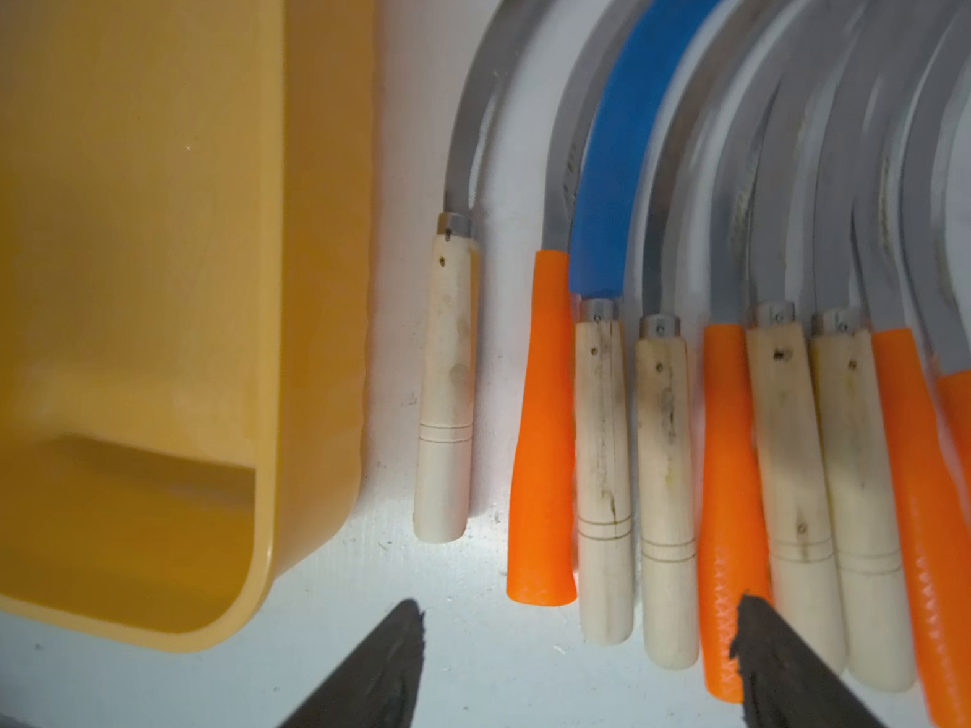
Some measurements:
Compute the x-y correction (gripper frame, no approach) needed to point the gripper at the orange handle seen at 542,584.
Left by 4 millimeters, down by 64 millimeters
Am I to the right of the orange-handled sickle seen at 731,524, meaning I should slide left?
No
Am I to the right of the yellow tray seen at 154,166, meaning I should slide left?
Yes
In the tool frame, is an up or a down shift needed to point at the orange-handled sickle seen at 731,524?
Down
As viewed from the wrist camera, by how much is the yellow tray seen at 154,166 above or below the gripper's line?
Up by 81 millimeters
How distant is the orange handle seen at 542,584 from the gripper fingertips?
Approx. 86 millimeters
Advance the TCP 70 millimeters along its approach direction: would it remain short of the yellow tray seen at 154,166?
Yes
